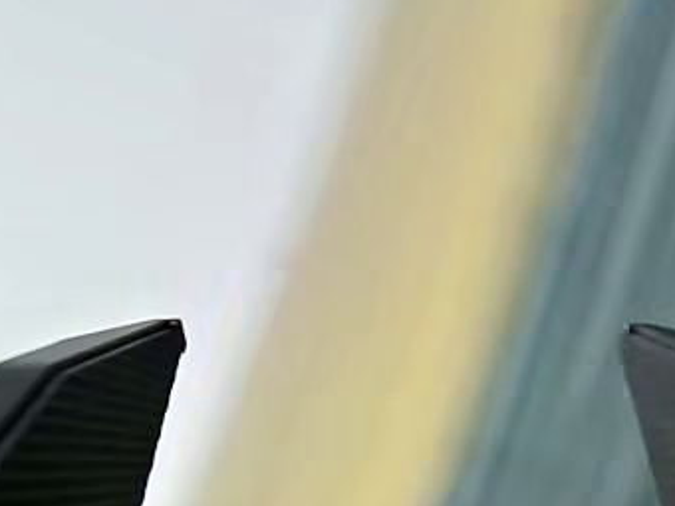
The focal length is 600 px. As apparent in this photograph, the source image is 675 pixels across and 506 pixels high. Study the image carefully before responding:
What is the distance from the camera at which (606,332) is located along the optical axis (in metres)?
0.231

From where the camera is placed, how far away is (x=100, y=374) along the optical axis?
0.242 feet

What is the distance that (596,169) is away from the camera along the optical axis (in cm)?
28.3

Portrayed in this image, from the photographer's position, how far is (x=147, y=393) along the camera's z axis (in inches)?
3.44

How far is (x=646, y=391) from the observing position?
3.30 inches

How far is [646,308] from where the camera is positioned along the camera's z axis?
21.8cm
